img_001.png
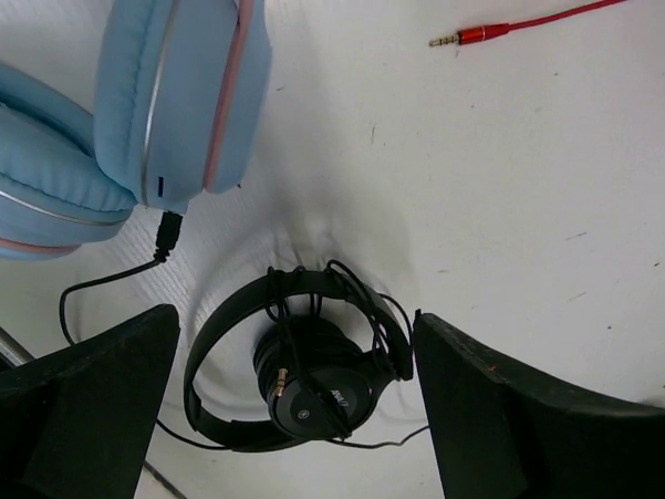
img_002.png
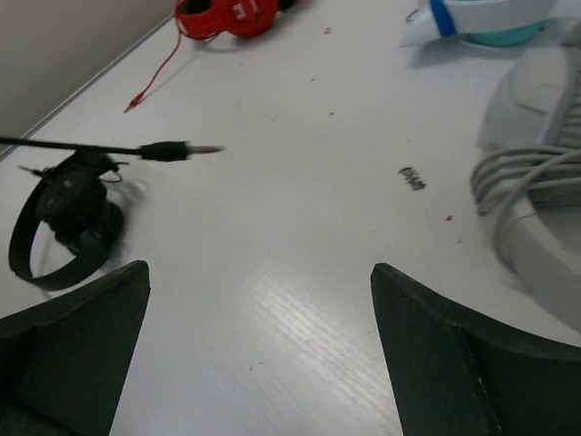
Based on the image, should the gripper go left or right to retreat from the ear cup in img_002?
Left.
